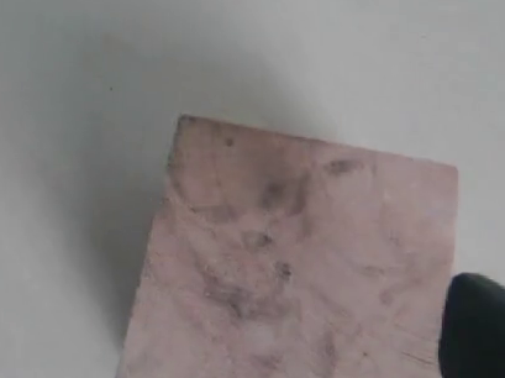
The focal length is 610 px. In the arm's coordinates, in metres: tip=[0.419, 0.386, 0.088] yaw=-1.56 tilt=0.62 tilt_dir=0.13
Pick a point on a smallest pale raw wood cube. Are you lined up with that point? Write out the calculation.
Smallest pale raw wood cube: at (284, 330)
Spot straight below the gripper: (203, 308)
Gap right in the image ≈ 0.019 m
Gap up in the image ≈ -0.004 m
Image right, in the arm's axes = (cos(yaw), sin(yaw)) = (cos(-1.56), sin(-1.56)) = (0.011, -1.000)
Image up, in the arm's axes = (-sin(yaw), cos(yaw)) = (1.000, 0.011)
Move = gap right · image right + gap up · image up = 0.019 · (0.011, -1.000) + (-0.004) · (1.000, 0.011) = (-0.004, -0.019) m
New position = tip + move = (0.419, 0.386) + (-0.004, -0.019) = (0.415, 0.367) m
Distance to move = √((-0.004)² + (-0.019)²) = 0.019 m
Lined up (within 0.02 m)? 0.019 < 0.02, so yes
